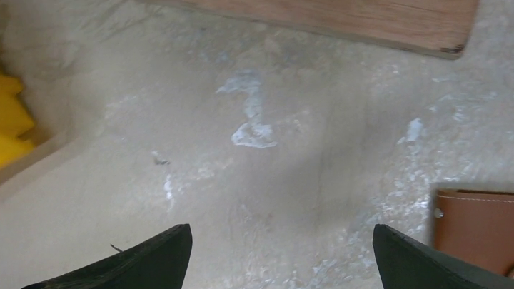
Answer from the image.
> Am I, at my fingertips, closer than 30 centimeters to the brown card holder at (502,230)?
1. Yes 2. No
1
